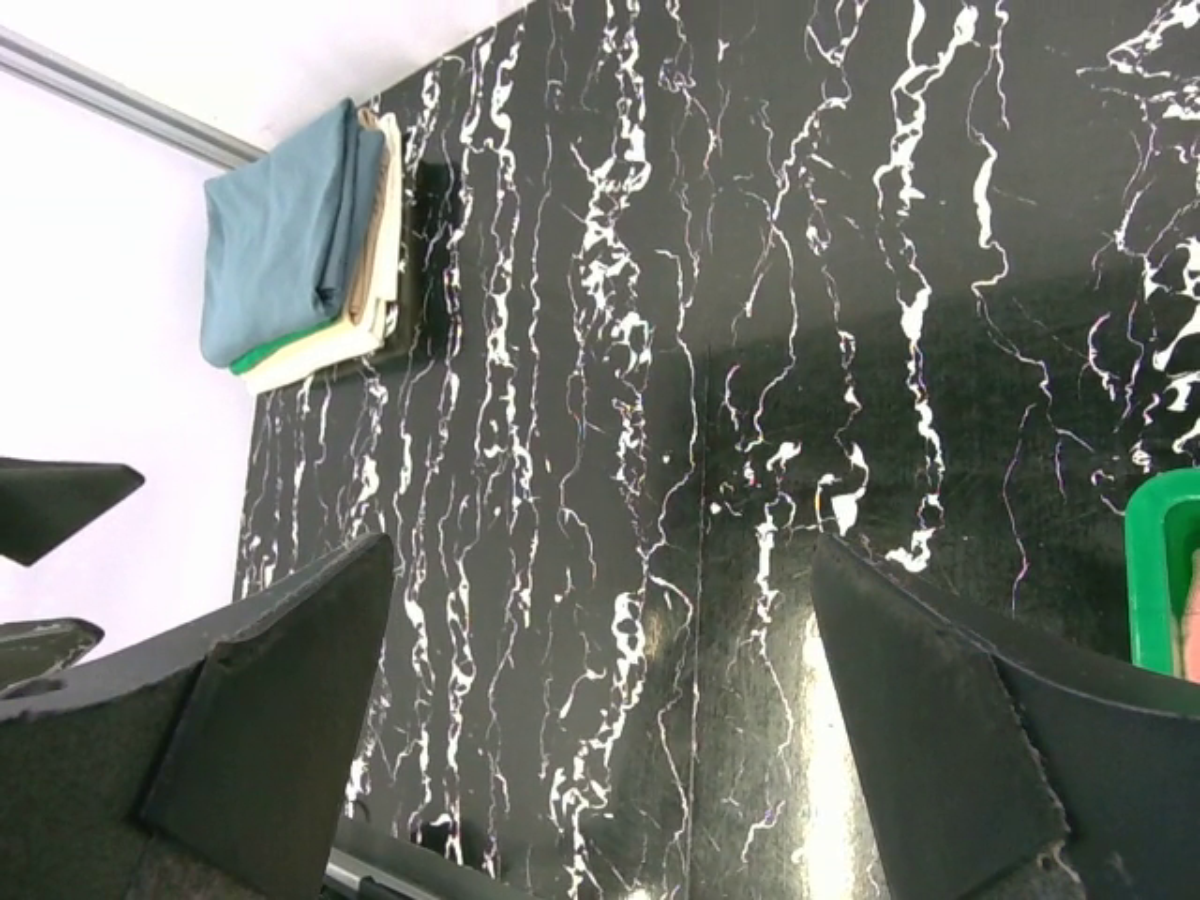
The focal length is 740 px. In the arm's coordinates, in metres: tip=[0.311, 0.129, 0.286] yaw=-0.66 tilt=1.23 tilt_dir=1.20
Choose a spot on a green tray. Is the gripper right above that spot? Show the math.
Green tray: pixel (1165, 507)
Spot straight below the gripper: (954, 607)
Gap right in the image ≈ 0.091 m
Gap up in the image ≈ 0.028 m
Image right, in the arm's axes = (cos(yaw), sin(yaw)) = (cos(-0.66), sin(-0.66)) = (0.790, -0.613)
Image up, in the arm's axes = (-sin(yaw), cos(yaw)) = (0.613, 0.790)
Move = gap right * image right + gap up * image up = 0.091 * (0.790, -0.613) + 0.028 * (0.613, 0.790) = (0.089, -0.034) m
New position = tip + move = (0.311, 0.129) + (0.089, -0.034) = (0.400, 0.095) m
Length of the move = sqrt(0.089^2 + (-0.034)^2) = 0.095 m
Lined up (within 0.02 m)? 0.095 >= 0.02, so no
